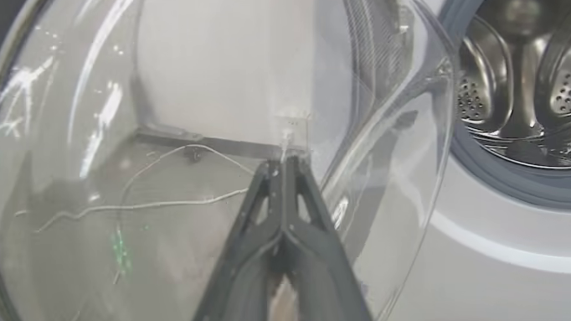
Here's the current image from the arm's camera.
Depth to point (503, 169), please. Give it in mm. 495 millimetres
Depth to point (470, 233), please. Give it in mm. 534 millimetres
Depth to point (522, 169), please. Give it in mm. 500 millimetres
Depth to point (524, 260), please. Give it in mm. 519 millimetres
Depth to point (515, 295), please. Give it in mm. 542 millimetres
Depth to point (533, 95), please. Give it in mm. 786 millimetres
